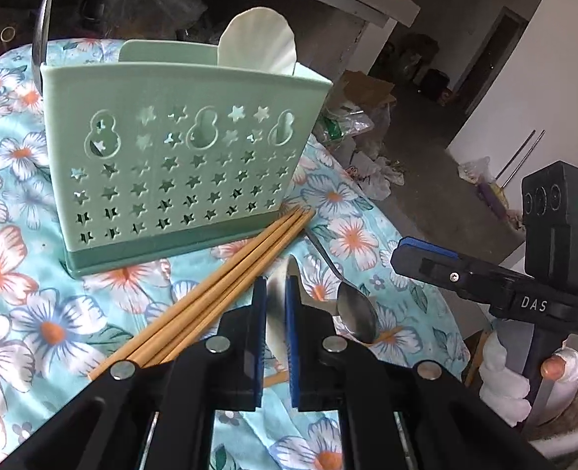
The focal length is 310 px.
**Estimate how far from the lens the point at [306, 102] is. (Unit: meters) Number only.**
0.196

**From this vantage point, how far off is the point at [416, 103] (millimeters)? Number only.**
3266

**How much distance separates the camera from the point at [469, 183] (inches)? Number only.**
85.9

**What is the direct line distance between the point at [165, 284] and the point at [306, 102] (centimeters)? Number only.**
16.3

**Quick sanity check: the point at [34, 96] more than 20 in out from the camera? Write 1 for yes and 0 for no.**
0

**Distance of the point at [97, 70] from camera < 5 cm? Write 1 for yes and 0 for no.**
0

